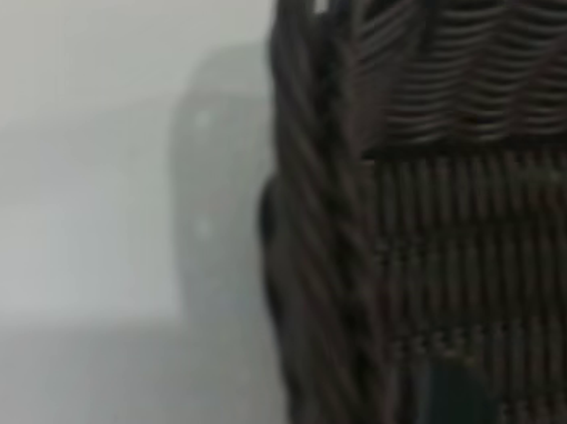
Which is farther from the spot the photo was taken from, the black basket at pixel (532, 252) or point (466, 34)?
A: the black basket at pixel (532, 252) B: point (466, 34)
A
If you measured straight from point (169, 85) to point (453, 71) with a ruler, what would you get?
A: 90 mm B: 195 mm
A
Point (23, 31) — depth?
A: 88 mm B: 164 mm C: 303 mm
C
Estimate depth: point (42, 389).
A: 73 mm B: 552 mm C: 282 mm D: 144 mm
C
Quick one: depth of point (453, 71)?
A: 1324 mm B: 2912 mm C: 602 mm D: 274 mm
D
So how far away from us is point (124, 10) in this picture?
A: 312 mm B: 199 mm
A
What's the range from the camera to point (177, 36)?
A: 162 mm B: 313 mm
B
